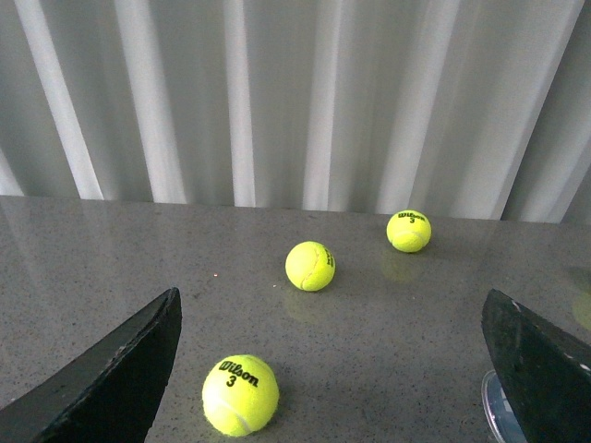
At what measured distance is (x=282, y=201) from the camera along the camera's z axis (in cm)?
72.6

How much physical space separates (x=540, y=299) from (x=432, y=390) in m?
0.260

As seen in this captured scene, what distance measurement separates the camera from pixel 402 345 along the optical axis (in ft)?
1.432

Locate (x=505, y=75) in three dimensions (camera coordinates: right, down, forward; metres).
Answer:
(0.334, -0.241, 0.579)

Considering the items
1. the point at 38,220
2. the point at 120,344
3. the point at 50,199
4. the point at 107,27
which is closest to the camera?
the point at 120,344

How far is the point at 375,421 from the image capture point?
35.3 centimetres

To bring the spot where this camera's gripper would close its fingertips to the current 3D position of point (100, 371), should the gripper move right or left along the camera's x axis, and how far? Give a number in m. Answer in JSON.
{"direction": "left", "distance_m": 0.045}

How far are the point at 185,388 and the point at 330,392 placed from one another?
5.82 inches

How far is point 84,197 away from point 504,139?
78.1 cm

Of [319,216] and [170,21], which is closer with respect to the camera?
[170,21]

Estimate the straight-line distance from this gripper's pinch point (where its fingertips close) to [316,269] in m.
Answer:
0.382

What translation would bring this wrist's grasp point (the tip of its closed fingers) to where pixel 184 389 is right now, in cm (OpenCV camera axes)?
(-12.1, 14.3, 27.0)

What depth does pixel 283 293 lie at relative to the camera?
506 mm

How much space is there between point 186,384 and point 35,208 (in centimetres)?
50.4

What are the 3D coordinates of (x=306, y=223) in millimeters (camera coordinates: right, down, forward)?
(20, -6, 669)

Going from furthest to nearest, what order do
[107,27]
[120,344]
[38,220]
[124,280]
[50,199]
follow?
[50,199]
[38,220]
[107,27]
[124,280]
[120,344]

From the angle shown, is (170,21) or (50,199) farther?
(50,199)

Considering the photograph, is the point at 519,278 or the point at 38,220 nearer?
the point at 519,278

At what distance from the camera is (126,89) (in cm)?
60.8

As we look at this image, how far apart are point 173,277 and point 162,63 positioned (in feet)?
1.072

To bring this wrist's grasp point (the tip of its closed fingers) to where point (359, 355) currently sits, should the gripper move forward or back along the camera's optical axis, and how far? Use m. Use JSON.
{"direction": "forward", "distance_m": 0.318}

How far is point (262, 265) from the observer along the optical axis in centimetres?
55.7

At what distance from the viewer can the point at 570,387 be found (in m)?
0.072

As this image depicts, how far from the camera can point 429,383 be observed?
39.2 cm

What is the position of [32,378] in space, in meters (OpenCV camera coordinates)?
(-0.267, 0.155, 0.371)

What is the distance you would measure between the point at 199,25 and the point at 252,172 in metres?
0.244

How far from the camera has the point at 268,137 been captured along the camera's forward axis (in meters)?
0.638
